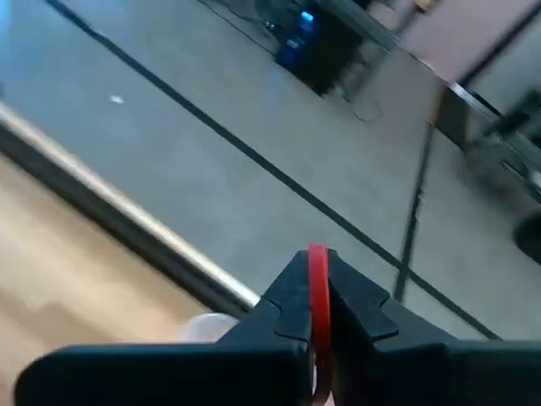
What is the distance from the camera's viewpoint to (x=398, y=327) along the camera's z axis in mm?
61

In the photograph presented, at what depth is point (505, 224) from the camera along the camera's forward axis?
2858 mm

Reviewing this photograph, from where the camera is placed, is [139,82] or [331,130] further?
[331,130]

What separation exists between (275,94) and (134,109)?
3.214ft

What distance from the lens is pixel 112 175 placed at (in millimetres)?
1420

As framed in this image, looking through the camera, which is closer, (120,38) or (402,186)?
(120,38)

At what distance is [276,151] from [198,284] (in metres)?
1.709

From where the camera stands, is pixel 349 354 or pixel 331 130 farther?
pixel 331 130

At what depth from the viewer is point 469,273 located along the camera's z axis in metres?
2.181

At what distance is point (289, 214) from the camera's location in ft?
5.727

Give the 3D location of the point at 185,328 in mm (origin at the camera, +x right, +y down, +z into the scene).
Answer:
(-55, 81, 239)

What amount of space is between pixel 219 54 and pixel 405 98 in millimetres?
1975

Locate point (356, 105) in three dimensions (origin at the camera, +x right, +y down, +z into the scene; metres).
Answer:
(0.677, -0.763, 2.842)

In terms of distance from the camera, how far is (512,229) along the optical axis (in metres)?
2.858

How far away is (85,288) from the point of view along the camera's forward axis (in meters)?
0.299

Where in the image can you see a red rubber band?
(317,282)

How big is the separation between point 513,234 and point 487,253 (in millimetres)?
601

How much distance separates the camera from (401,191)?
2.396 metres
